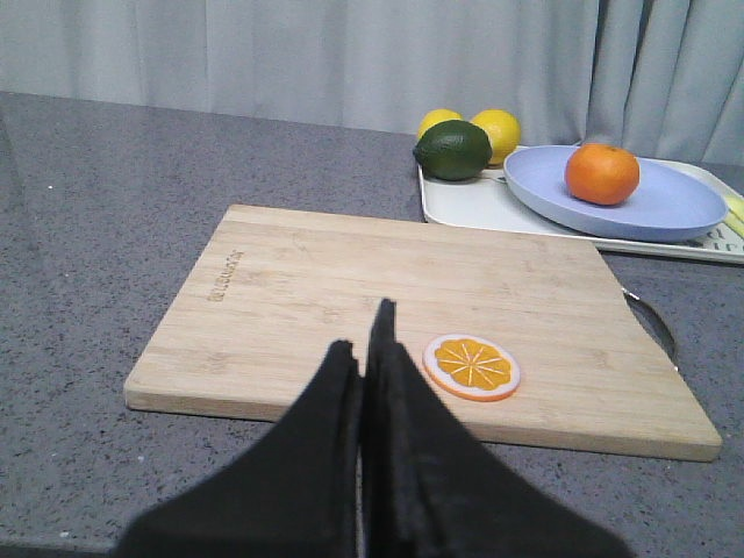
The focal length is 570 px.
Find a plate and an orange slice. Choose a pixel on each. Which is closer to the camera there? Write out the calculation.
Plate: at (672, 208), depth ≈ 64.1 cm
Orange slice: at (466, 365), depth ≈ 34.4 cm
Compare the depths: 34.4 < 64.1
Closer: orange slice
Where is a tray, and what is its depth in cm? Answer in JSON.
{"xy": [481, 202], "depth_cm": 61.7}
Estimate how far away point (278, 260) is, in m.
0.438
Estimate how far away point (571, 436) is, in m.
0.315
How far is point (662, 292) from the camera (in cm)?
48.5
